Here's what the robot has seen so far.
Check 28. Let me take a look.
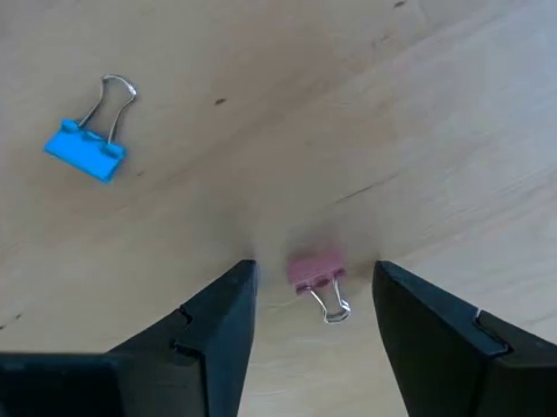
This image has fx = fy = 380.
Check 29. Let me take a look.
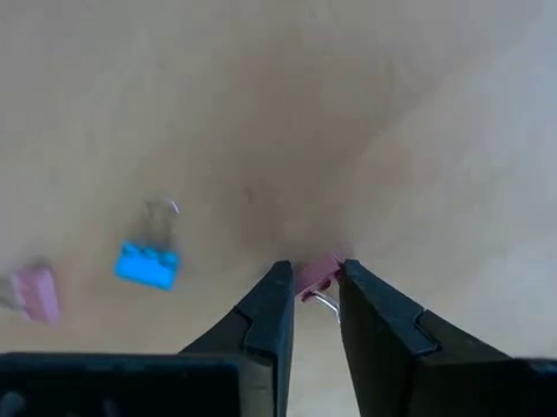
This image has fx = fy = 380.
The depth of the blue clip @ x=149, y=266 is 108 mm.
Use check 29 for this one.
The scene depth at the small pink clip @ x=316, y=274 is 112 mm.
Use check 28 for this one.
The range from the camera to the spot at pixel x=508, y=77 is 87 mm.
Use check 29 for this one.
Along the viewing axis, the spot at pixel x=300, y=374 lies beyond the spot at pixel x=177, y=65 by 34 mm.
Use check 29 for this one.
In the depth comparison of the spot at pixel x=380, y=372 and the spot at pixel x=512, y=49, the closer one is the spot at pixel x=380, y=372.
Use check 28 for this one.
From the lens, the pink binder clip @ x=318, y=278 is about 104 mm away.
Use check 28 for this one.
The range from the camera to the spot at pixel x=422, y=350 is 72 mm.
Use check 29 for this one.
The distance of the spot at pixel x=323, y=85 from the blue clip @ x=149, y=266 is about 70 mm.
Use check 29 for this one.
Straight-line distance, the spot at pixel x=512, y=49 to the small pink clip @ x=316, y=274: 80 mm.
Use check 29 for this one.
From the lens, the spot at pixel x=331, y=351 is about 126 mm away.
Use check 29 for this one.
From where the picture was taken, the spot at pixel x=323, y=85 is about 98 mm away.
